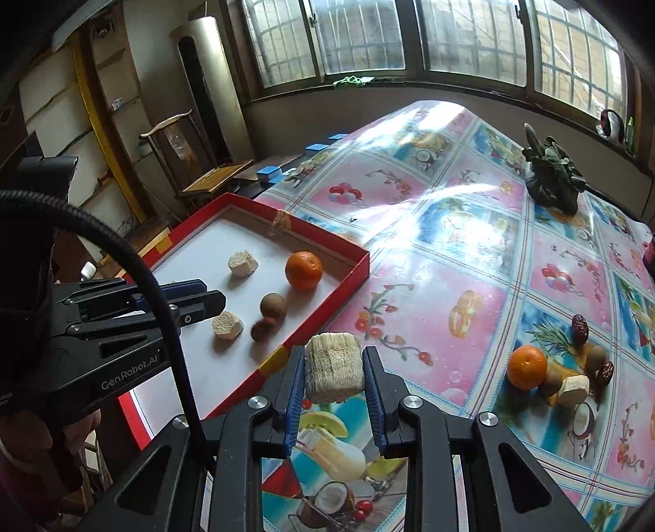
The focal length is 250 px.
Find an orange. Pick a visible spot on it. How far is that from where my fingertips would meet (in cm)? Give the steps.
Where the fingertips would meet: pixel (331, 360), depth ≈ 12.9 cm
Orange: pixel (303, 270), depth ≈ 21.8 cm
Forward = object depth - fingertip depth = 21.8 - 12.9 = 8.9 cm
Right of the fingertips ≈ -2.4 cm
Down from the fingertips ≈ -5.4 cm
Distance = √(forward² + right² + down²) = √(8.9² + (-2.4)² + (-5.4)²) = 10.7 cm
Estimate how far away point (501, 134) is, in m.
0.38
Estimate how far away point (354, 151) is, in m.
0.37
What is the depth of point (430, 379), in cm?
16.8
